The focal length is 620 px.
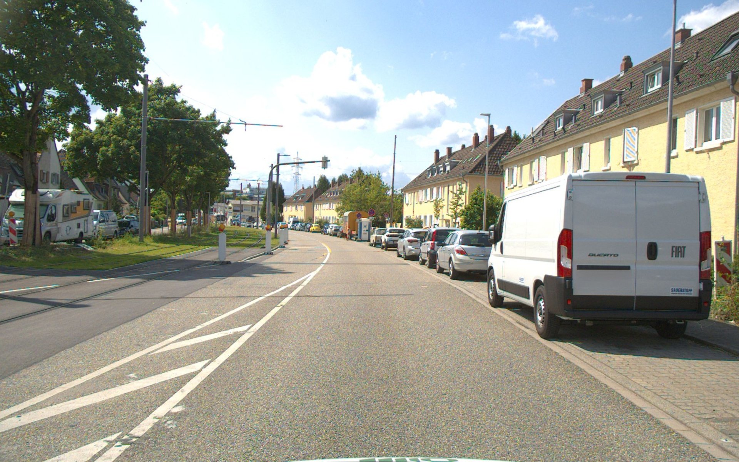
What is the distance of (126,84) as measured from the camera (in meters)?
26.6

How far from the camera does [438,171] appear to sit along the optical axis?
70.7 meters

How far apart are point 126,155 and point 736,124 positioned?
38.2 m

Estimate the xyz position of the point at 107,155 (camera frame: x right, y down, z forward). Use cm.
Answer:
(-1888, -483, 4370)

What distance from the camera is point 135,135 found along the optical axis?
44592 millimetres

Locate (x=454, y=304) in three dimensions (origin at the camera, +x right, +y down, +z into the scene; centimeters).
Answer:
(153, 143, 1200)

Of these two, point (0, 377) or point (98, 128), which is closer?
point (0, 377)

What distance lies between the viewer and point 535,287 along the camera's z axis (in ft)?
30.6

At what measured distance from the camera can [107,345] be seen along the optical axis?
768 centimetres

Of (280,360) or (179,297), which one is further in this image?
(179,297)

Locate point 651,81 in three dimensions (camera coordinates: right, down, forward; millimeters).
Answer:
(12077, -6059, 27194)

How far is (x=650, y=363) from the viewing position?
6.96 metres

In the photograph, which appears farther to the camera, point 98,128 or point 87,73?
point 98,128

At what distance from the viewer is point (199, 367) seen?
21.5 feet

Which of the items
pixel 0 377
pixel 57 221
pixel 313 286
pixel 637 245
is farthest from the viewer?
pixel 57 221

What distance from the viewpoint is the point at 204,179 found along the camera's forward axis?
69.1 m

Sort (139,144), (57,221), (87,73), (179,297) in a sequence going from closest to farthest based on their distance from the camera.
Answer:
(179,297) < (87,73) < (57,221) < (139,144)

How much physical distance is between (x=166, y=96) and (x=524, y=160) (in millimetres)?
26792

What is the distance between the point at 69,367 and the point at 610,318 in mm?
6973

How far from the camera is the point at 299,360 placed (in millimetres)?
6931

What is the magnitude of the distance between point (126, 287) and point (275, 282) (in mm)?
3744

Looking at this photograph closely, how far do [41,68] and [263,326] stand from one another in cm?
1740

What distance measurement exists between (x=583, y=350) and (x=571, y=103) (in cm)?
3669
